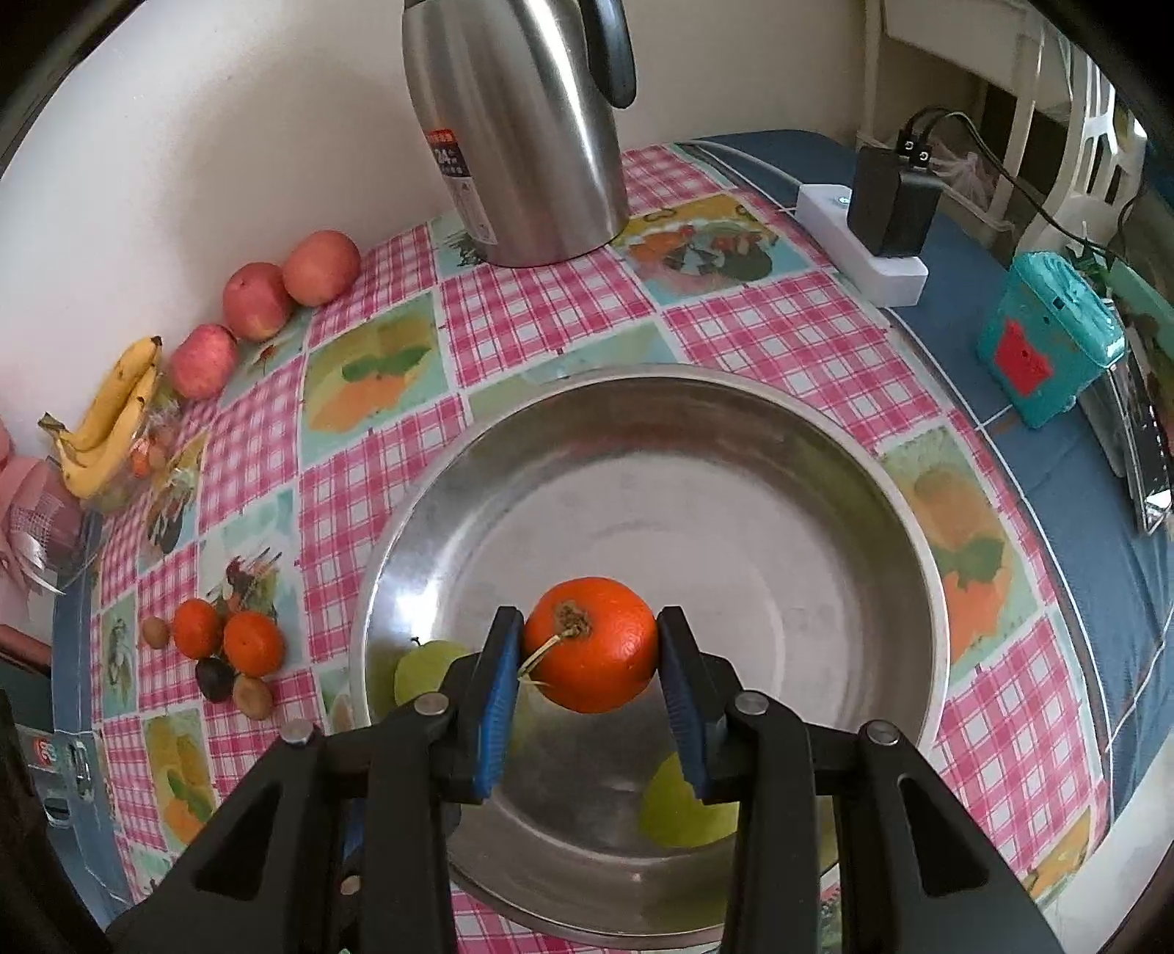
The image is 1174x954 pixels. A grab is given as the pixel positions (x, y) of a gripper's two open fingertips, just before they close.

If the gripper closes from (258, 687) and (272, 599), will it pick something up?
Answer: No

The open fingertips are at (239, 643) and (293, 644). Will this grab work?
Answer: Yes

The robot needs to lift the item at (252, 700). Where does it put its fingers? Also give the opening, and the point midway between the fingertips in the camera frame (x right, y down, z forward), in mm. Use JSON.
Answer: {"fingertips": [[245, 730], [274, 594]], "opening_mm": 85, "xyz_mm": [-185, 90, 193]}

